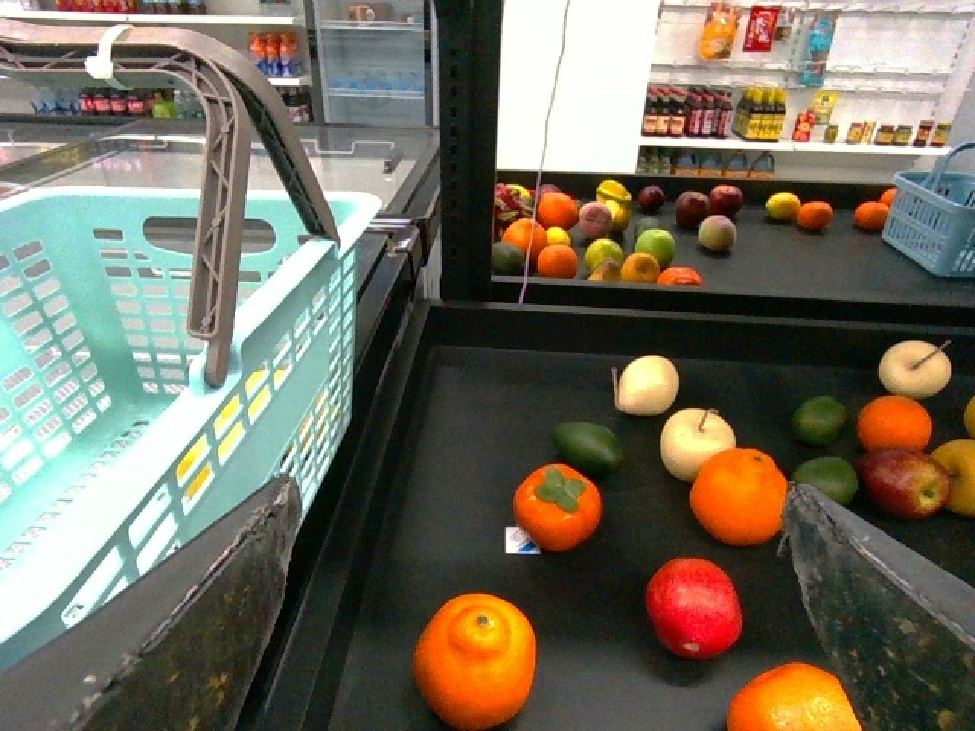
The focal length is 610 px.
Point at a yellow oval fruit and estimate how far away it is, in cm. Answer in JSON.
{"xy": [960, 477], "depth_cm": 65.1}
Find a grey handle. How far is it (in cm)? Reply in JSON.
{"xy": [223, 229], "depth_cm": 22.9}
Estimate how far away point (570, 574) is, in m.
0.593
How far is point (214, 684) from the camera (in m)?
0.076
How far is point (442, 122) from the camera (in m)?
0.814
